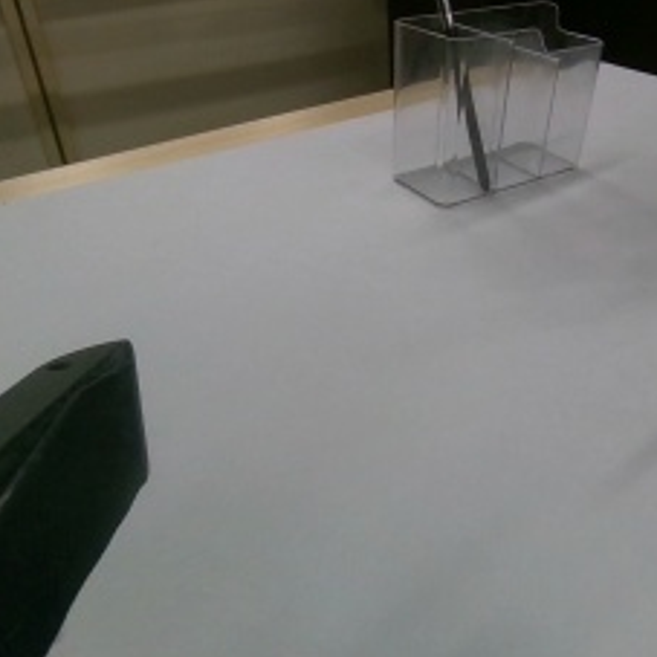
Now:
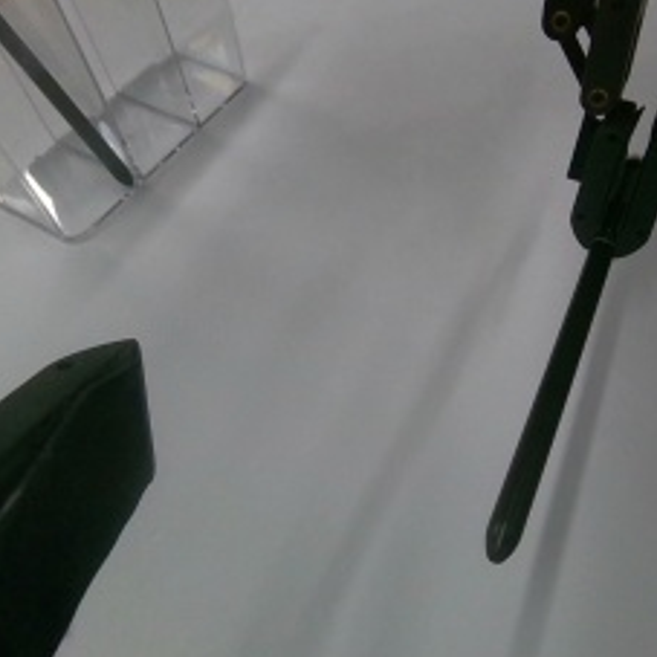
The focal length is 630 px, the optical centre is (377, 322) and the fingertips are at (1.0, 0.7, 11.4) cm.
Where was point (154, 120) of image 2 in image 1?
[508, 169]
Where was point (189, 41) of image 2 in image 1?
[557, 135]
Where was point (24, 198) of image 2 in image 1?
[412, 182]
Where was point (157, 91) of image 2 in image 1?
[522, 155]
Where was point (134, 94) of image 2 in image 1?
[504, 154]
